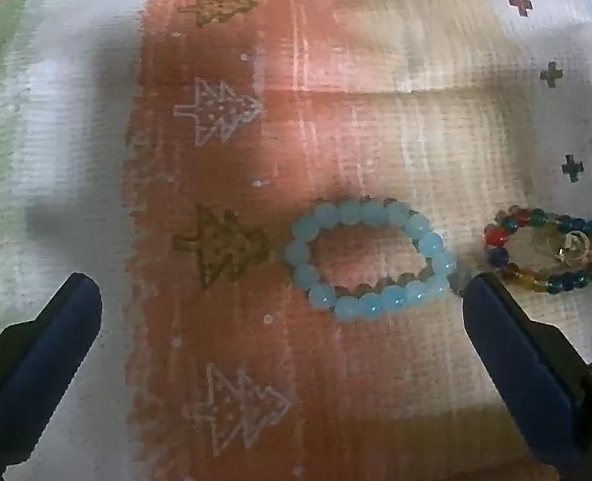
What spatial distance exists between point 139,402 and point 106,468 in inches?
1.40

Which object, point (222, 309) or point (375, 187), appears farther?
point (375, 187)

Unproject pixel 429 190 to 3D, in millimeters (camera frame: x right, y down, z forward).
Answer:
(63, -22, 209)

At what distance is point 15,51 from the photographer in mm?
200

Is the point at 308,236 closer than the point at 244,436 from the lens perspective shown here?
No

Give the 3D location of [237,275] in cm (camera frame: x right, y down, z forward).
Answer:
(-2.4, 1.5, 19.0)

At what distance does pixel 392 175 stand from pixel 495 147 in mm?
60

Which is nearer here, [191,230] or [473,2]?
[191,230]

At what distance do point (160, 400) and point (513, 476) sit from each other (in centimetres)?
16.4

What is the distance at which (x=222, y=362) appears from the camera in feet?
0.589

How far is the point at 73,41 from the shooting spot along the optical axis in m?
0.204

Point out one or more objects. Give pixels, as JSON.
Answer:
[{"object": "pale blue beaded bracelet", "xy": [367, 261]}]

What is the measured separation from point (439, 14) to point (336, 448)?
0.230 meters

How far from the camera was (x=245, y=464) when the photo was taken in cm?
17.0

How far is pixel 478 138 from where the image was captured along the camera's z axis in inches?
8.49

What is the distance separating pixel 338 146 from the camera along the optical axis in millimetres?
209

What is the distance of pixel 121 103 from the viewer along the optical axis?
20.1 cm

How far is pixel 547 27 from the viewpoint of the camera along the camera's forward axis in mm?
232
